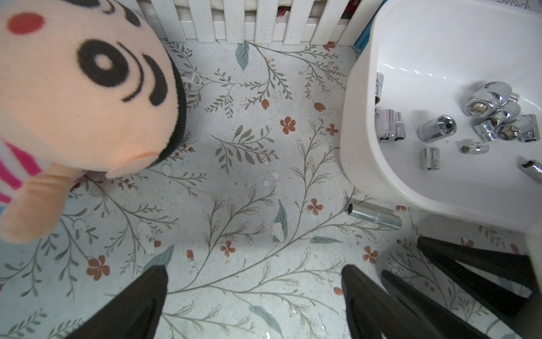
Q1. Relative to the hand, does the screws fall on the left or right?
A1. Should be right.

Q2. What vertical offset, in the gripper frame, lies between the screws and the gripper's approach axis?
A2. Around 3.9 cm up, I think.

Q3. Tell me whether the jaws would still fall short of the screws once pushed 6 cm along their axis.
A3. Yes

